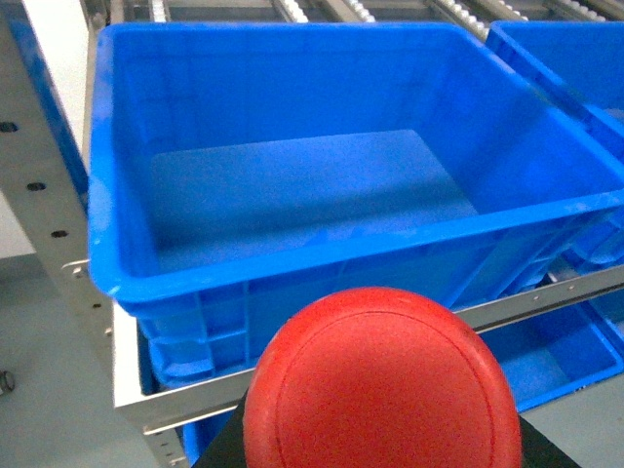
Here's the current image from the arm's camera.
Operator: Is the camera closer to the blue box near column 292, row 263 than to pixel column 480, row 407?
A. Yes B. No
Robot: B
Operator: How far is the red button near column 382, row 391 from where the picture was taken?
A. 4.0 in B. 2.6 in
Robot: B
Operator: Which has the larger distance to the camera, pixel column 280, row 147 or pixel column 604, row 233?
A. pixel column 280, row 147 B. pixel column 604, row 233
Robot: A
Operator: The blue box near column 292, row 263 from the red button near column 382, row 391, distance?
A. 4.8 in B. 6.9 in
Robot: B
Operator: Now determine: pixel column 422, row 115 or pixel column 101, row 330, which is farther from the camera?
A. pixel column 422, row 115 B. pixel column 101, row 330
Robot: A
